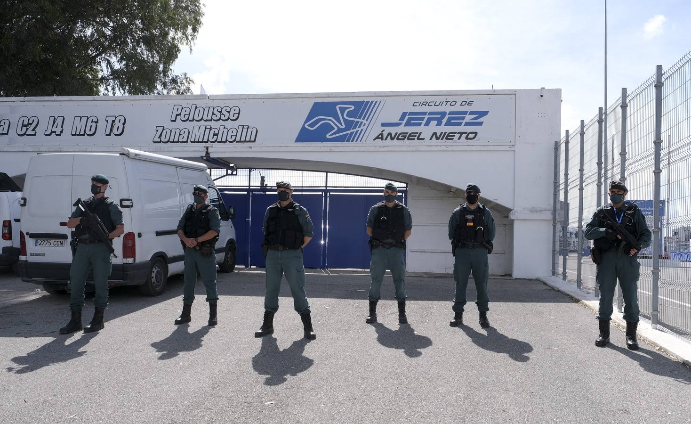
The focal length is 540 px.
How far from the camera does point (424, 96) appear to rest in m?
12.5

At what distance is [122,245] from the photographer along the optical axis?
7941mm

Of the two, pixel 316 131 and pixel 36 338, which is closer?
pixel 36 338

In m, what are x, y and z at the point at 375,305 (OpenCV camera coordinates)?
(0.40, 1.23, 7.08)

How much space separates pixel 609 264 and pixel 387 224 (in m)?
2.64

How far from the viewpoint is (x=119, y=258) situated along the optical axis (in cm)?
793

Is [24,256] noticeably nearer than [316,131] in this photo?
Yes

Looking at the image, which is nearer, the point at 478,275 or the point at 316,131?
the point at 478,275

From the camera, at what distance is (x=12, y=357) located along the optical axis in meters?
5.18

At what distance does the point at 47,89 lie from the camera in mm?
18547

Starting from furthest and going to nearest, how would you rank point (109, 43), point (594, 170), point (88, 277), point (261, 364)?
point (109, 43)
point (594, 170)
point (88, 277)
point (261, 364)

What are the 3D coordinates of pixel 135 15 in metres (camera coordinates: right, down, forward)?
(-7.65, -7.14, 19.50)

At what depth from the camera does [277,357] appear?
522 cm

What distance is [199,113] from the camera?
13094 millimetres

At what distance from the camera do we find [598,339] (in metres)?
5.88

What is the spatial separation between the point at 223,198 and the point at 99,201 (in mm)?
8033

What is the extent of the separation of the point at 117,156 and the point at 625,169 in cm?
744

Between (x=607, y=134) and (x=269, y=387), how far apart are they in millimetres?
7134

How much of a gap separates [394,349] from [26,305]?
5.92 metres

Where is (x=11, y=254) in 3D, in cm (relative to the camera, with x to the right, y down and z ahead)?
(-659, 84, 1055)

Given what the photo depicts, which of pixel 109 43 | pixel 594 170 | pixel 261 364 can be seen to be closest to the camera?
pixel 261 364

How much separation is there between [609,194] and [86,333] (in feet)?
20.4

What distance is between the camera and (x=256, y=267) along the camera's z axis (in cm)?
1438
